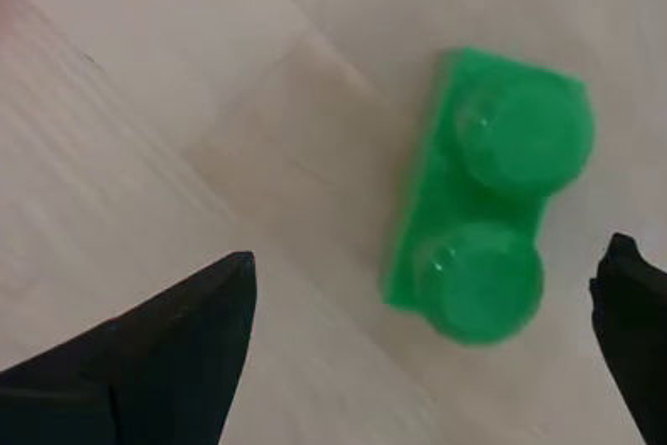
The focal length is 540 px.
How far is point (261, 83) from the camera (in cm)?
13.8
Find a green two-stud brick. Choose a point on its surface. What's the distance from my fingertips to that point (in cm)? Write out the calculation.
Where the fingertips would meet: pixel (418, 271), depth ~ 10.9 cm
Green two-stud brick: pixel (488, 197), depth ~ 11.5 cm
Ahead = object depth - fingertip depth = 11.5 - 10.9 = 0.6 cm
Right of the fingertips ~ 1.6 cm
Down from the fingertips ~ -1.5 cm
Total distance = sqrt(ahead**2 + right**2 + down**2) = sqrt(0.6**2 + 1.6**2 + (-1.5)**2) = 2.3 cm
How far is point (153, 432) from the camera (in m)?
0.07
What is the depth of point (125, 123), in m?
0.14
